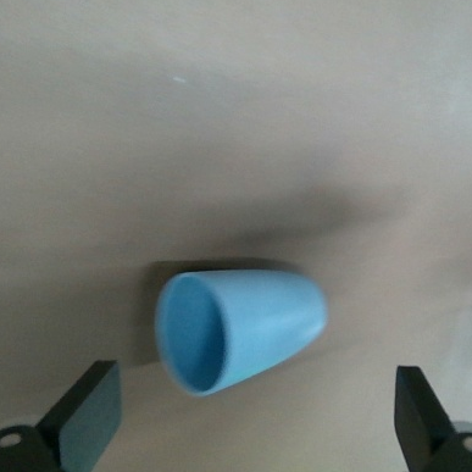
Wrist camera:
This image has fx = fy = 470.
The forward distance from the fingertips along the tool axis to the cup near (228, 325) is 10.7 cm.
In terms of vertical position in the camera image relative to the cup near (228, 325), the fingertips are further down.
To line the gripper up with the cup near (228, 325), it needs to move 2.4 cm left.
